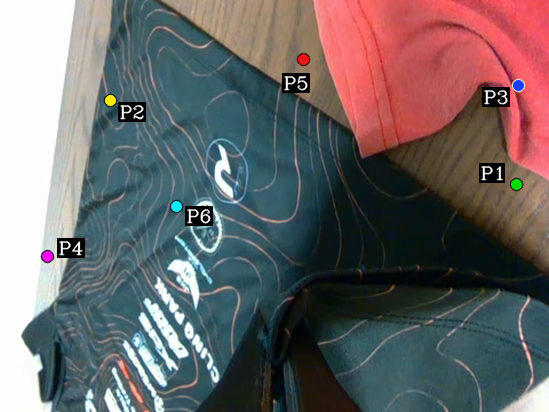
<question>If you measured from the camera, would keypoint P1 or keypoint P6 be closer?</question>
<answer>keypoint P1</answer>
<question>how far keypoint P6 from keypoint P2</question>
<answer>5.8 inches</answer>
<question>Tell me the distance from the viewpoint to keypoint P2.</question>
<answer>14.5 inches</answer>
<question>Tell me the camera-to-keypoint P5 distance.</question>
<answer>8.3 inches</answer>
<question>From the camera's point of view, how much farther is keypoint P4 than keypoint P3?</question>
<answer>16.3 inches</answer>
